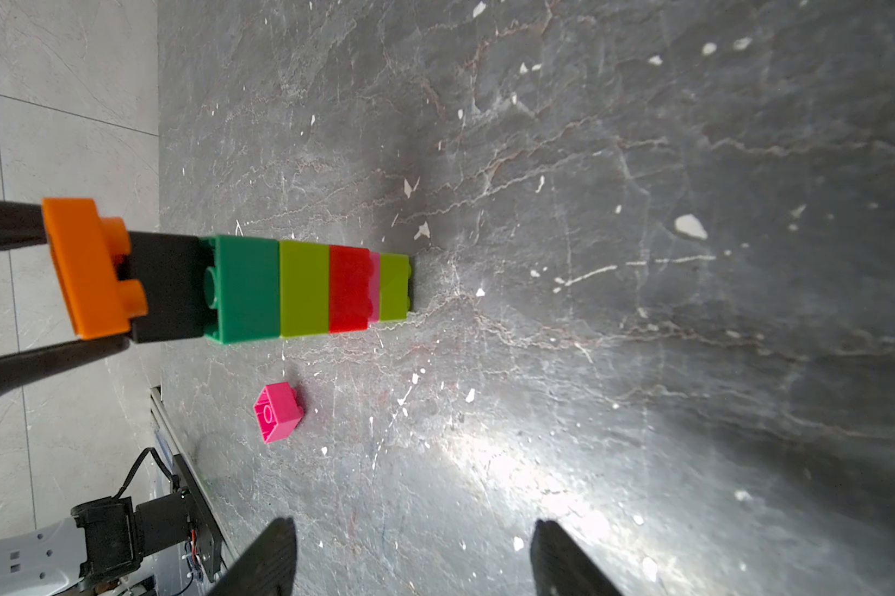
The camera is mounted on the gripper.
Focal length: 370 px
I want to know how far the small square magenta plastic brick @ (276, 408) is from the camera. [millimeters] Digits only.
273
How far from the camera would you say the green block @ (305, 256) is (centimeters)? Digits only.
13.4
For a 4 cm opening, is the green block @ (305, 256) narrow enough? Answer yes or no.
Yes
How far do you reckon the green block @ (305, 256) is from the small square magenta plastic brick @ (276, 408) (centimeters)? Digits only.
17.2
